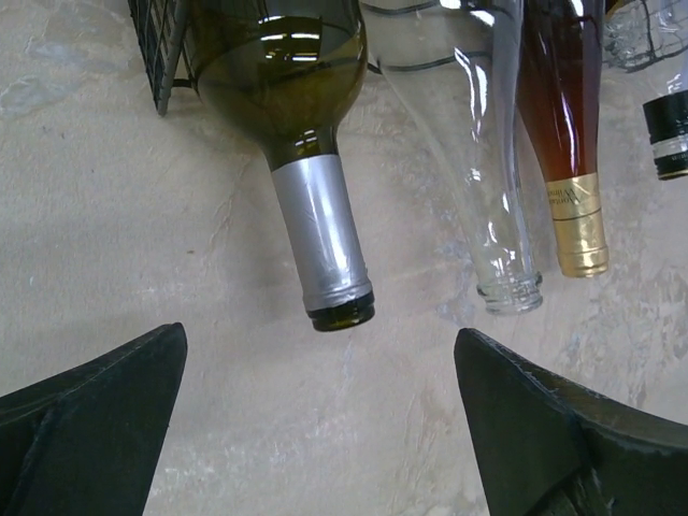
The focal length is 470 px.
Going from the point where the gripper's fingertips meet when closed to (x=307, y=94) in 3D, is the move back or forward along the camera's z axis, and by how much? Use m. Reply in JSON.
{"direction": "forward", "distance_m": 0.028}

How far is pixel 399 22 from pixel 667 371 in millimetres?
373

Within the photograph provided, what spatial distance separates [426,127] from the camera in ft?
0.757

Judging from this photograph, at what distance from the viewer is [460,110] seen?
220 mm

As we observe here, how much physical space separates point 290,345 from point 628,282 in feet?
0.964

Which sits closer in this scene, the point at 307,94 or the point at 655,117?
the point at 307,94

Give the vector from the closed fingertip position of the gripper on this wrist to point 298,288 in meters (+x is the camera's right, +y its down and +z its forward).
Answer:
(-0.016, -0.009, 0.094)

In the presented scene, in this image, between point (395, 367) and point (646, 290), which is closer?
point (395, 367)

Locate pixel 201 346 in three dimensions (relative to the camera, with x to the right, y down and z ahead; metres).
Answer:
(-0.067, 0.042, 0.218)

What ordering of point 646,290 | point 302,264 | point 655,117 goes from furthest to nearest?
point 646,290 → point 655,117 → point 302,264

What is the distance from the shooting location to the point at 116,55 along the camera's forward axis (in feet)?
0.675

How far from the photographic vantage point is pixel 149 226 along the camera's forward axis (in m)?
0.209

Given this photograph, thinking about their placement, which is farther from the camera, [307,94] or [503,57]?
[503,57]

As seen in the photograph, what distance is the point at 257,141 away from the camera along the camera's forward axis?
186mm

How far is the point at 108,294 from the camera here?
0.658ft

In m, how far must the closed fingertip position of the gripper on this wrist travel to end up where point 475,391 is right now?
0.050

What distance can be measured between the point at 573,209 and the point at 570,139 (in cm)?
4.2

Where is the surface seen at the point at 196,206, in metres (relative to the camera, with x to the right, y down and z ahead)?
(-0.070, -0.024, 0.219)

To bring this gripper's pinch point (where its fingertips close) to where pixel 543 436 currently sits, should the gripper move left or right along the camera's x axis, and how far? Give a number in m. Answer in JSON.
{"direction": "right", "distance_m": 0.045}

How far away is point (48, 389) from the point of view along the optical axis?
0.090 metres

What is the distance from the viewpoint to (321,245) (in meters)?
0.183

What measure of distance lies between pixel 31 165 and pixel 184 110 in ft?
0.225

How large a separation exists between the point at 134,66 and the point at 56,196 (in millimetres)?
69

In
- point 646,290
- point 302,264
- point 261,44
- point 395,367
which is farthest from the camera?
point 646,290

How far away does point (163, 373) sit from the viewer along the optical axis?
13.0cm

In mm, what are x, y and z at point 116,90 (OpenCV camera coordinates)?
(-101, -74, 205)

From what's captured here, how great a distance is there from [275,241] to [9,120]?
4.84 inches
